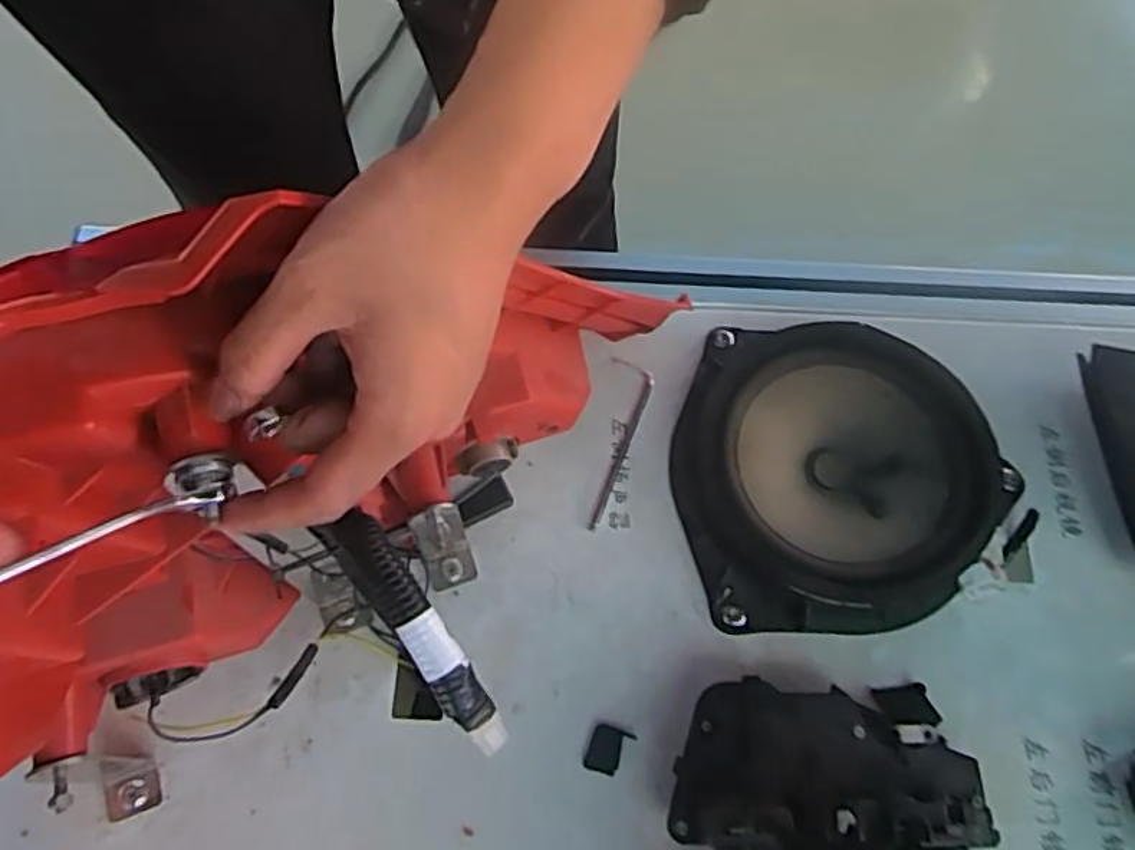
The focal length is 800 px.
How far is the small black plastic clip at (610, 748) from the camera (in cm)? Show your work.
Edges: (617, 726), (599, 773)
True span ≈ 2.5 cm
Span in the image = √((617 − 599)² + (773 − 726)²) = 50 px
Distance = focal length × true span / span in the image = 800 × 2.5 / 50 = 40.0 cm
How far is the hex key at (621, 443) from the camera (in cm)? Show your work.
Edges: (621, 357), (595, 530)
True span ≈ 10.2 cm
Span in the image = √((621 − 595)² + (530 − 357)²) = 175 px
Distance = focal length × true span / span in the image = 800 × 10.2 / 175 = 46.6 cm
